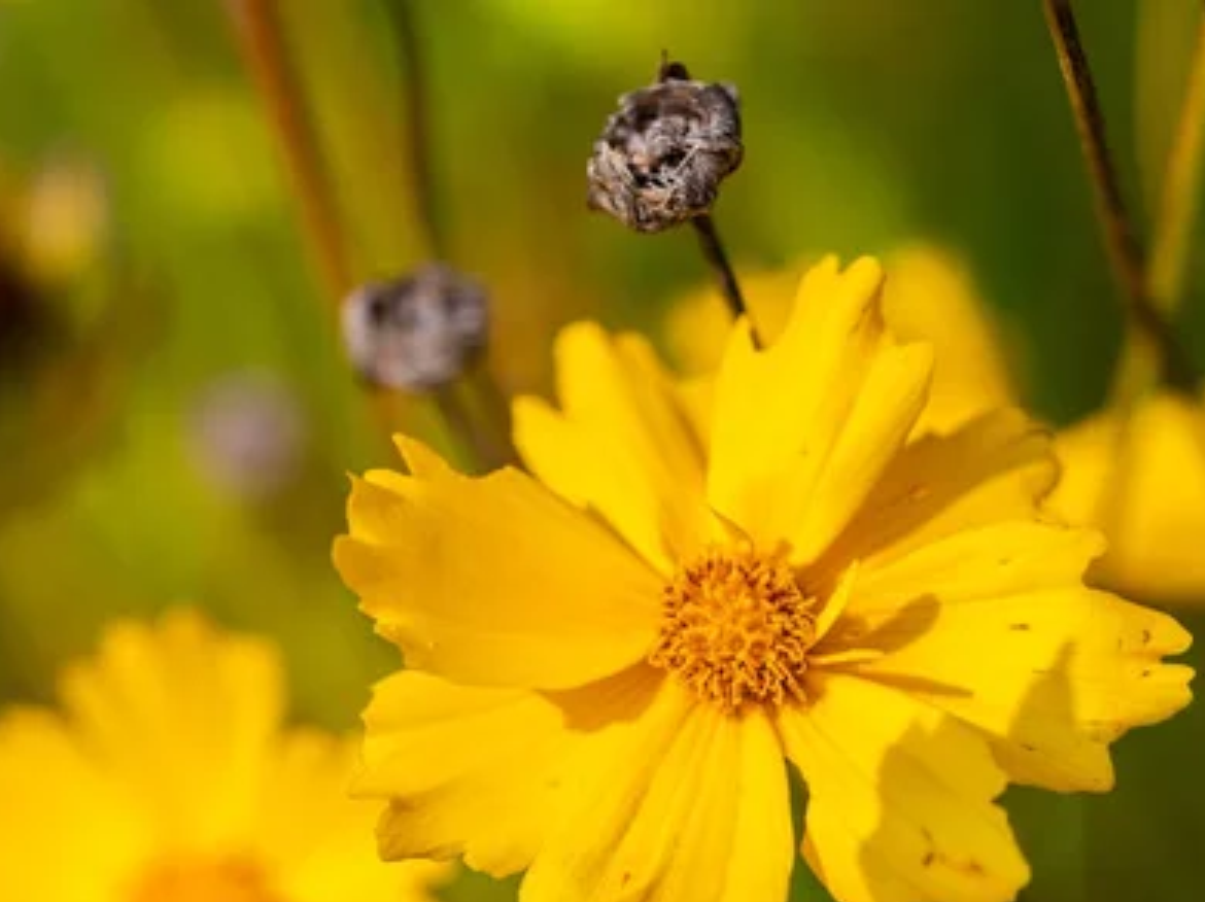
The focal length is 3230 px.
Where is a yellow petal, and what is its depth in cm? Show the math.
Pixel: (1021, 650)
Edges: (860, 582), (1172, 712)
Apparent size = √((1172 − 860)² + (712 − 582)²) = 338 px
Real size ≈ 1.9 cm
Distance = focal length × real size ÷ apparent size = 3230 × 1.9 ÷ 338 = 18.2 cm
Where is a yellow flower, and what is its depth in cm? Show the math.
Pixel: (743, 644)
Edges: (378, 687), (1169, 619)
Apparent size = √((1169 − 378)² + (687 − 619)²) = 794 px
Real size ≈ 4.6 cm
Distance = focal length × real size ÷ apparent size = 3230 × 4.6 ÷ 794 = 18.7 cm
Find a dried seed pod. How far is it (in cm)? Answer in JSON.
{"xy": [665, 152], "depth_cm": 18.4}
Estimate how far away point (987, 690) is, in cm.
18.4
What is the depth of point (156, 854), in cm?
24.6
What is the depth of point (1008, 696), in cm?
18.3
